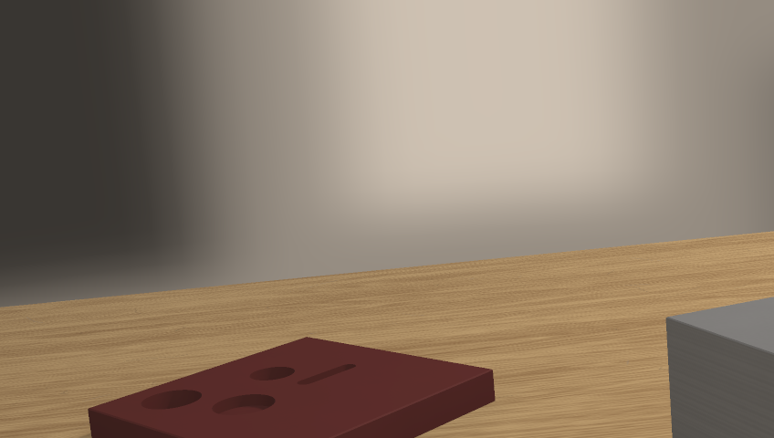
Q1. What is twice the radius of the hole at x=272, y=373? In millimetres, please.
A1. 19

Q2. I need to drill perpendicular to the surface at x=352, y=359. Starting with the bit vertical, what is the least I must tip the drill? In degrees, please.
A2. 0

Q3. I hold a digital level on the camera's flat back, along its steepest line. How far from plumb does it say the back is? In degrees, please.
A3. 8

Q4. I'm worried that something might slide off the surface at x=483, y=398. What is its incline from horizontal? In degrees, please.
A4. 90

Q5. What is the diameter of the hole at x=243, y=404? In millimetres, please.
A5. 24

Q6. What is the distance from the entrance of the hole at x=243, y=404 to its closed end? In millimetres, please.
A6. 5

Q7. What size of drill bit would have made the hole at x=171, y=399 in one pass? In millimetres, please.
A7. 24

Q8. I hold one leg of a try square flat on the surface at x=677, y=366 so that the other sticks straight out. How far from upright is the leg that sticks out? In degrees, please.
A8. 90

